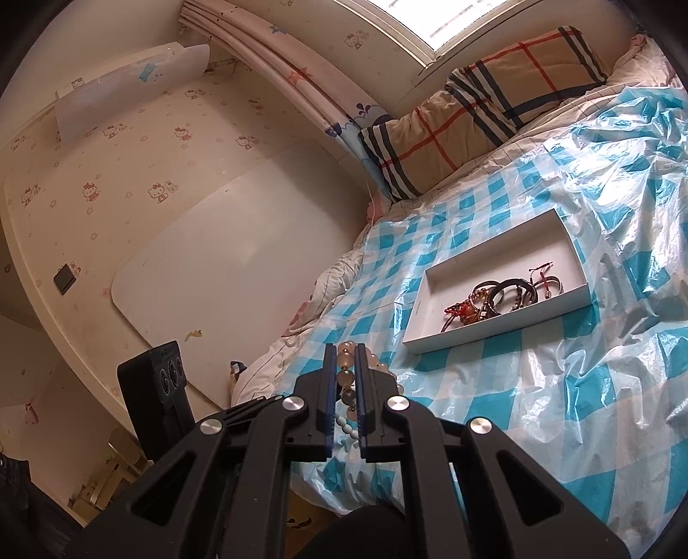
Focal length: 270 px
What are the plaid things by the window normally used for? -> Resting your head on
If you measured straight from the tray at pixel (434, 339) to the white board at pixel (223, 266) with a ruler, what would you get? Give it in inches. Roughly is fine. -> about 33 inches
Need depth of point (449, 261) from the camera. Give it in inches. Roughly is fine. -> about 19 inches
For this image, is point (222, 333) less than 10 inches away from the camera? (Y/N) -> N
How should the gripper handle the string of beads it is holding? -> Grip it firmly but gently and move it slowly so the strand doesn't snag or break.
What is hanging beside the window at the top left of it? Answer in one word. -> Curtain
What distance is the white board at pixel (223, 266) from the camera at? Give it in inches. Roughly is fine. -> about 36 inches
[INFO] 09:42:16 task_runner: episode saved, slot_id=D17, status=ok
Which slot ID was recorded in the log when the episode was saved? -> The recorded slot ID was D17.
